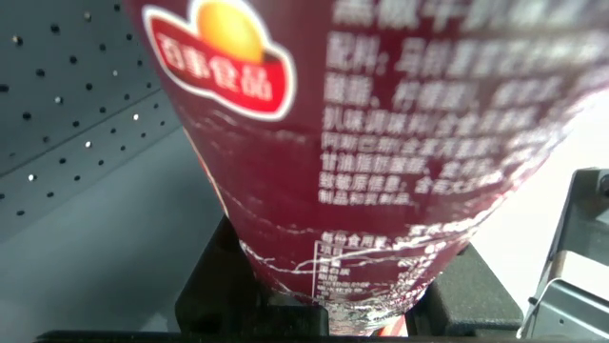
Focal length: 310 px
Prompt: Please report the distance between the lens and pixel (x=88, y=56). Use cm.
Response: Depth: 25.5 centimeters.

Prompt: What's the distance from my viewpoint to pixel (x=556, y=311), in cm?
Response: 40.7 centimeters or so.

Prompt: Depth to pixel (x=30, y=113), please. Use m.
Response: Around 0.242 meters.

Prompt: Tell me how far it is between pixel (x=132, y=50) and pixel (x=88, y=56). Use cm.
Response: About 3.9 centimeters.

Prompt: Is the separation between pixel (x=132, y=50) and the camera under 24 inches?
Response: yes

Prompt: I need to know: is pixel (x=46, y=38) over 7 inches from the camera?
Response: yes

